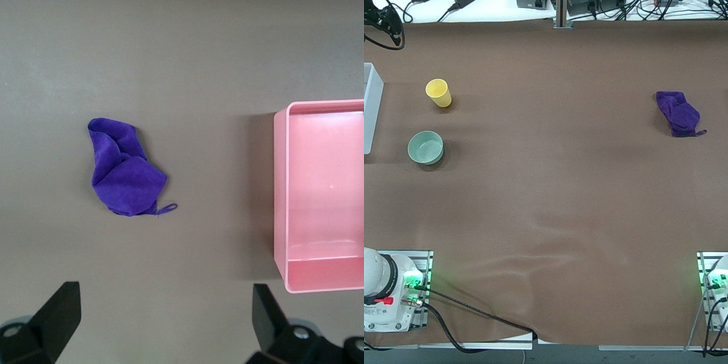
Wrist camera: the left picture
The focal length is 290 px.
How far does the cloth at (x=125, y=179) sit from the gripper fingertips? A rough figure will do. About 0.38 m from the cloth at (x=125, y=179).
